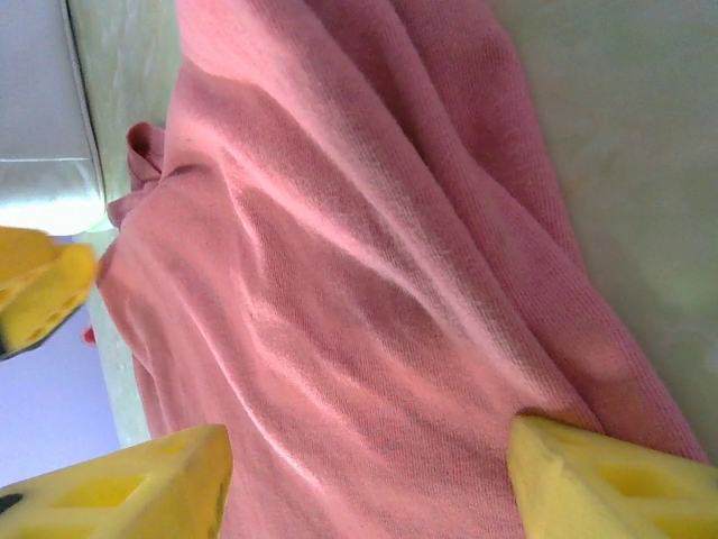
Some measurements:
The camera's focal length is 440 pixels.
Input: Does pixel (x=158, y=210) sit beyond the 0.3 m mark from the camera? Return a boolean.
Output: false
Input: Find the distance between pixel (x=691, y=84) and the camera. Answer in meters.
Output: 0.067 m
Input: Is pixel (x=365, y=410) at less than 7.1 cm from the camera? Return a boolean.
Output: false
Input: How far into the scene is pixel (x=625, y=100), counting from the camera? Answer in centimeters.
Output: 7.4 cm
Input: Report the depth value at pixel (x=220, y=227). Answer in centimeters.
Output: 15.3 cm
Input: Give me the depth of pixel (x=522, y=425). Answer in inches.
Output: 3.4 in
